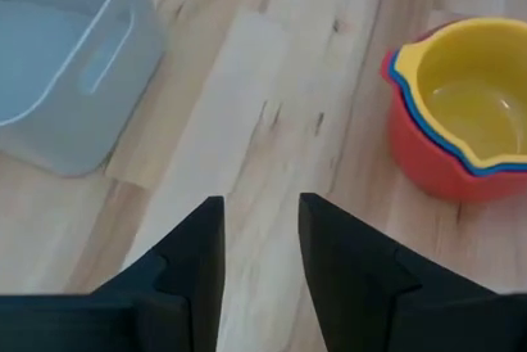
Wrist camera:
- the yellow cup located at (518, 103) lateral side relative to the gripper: right
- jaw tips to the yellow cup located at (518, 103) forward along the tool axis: 0.12m
